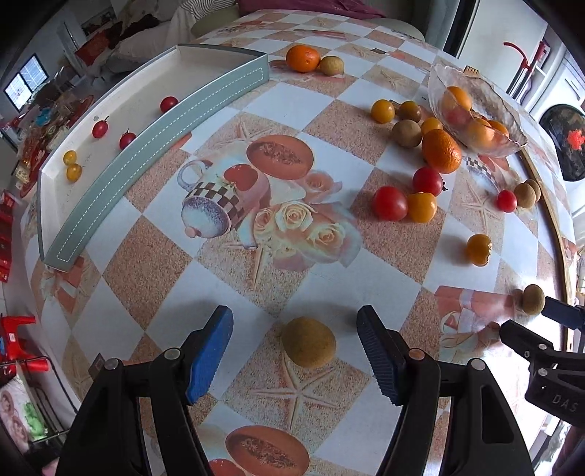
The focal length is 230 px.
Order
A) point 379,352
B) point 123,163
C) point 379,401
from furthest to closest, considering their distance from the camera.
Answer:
point 123,163 > point 379,401 > point 379,352

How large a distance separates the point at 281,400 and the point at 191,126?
0.223m

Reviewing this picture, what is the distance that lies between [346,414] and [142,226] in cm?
18.9

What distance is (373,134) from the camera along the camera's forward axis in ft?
0.538

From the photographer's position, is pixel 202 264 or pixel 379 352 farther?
pixel 202 264

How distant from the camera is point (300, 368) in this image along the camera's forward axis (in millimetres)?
113

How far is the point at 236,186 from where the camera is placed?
0.149 m

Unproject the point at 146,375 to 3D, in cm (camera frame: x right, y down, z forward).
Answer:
(-5.6, 4.7, 6.2)

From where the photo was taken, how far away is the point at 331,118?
170mm

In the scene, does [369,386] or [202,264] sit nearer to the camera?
[369,386]

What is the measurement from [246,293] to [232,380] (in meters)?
0.053

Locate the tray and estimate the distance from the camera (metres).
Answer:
(153, 124), 0.132 metres

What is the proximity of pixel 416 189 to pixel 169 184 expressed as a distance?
0.610 feet

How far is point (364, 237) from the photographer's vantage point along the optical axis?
0.136 meters

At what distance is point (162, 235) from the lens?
0.140 meters

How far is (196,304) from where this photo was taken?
12.5 centimetres

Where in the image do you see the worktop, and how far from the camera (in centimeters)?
(329, 109), 17.5 centimeters

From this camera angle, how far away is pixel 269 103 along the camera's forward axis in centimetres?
17.9

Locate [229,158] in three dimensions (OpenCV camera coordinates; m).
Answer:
(-0.050, -0.070, 0.158)
